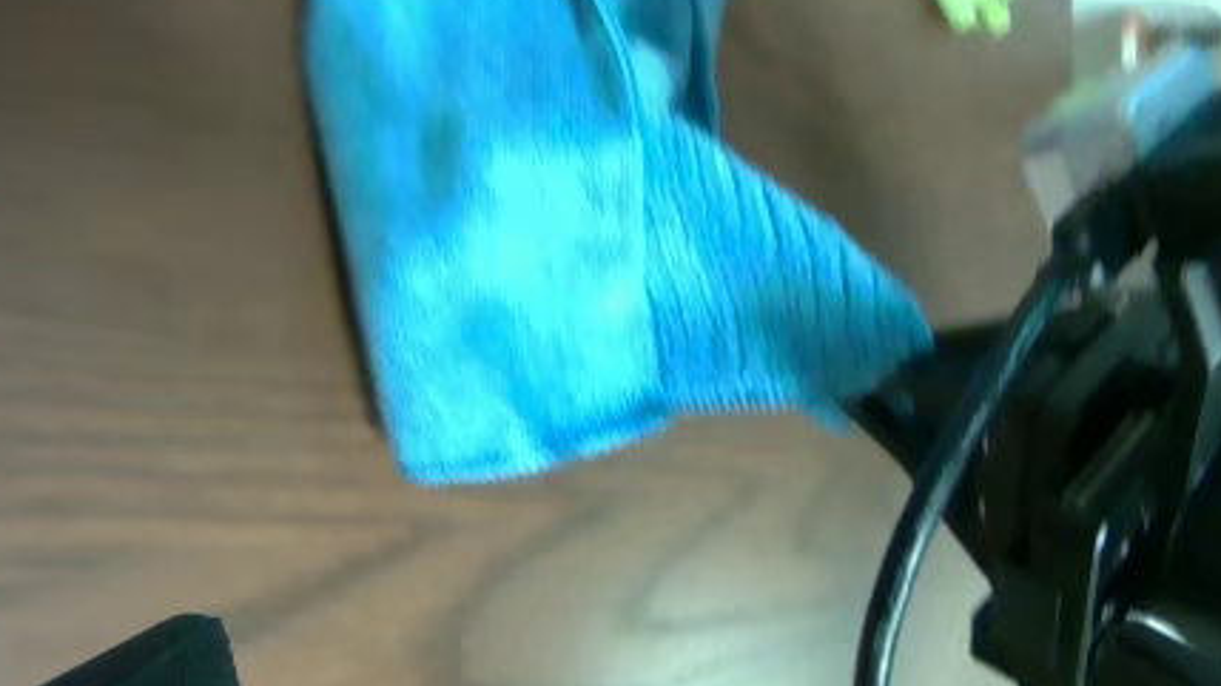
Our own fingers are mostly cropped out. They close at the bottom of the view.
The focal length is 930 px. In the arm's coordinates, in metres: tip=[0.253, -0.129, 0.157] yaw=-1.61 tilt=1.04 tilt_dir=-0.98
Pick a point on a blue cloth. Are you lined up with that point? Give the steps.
Blue cloth: pixel (601, 288)
Going straight down, the gripper lands at: (2, 524)
Gap right in the picture ≈ 0.150 m
Gap up in the picture ≈ 0.064 m
Picture right, in the arm's axes = (cos(yaw), sin(yaw)) = (cos(-1.61), sin(-1.61)) = (-0.039, -0.999)
Picture up, in the arm's axes = (-sin(yaw), cos(yaw)) = (0.999, -0.039)
Move = gap right × picture right + gap up × picture up = 0.150 × (-0.039, -0.999) + 0.064 × (0.999, -0.039) = (0.058, -0.152) m
Target = tip + move = (0.253, -0.129) + (0.058, -0.152) = (0.311, -0.281) m
Distance to move = √(0.058² + (-0.152)²) = 0.163 m
Lined up (within 0.02 m)? 0.163 ≥ 0.02, so no
